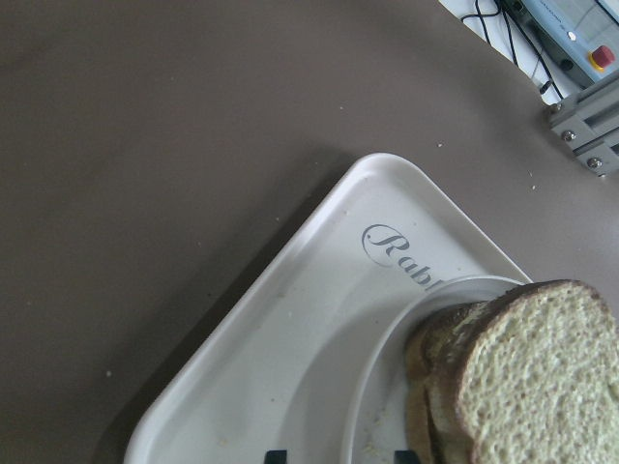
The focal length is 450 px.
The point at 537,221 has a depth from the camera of 31.8cm.
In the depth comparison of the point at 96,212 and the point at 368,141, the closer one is the point at 96,212.
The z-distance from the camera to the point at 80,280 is 17.3cm.
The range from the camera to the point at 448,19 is 35.5cm.
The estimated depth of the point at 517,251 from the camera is 29.8cm.
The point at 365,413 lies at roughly 20.7cm from the camera.
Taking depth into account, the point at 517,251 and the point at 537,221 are 3.7cm apart.
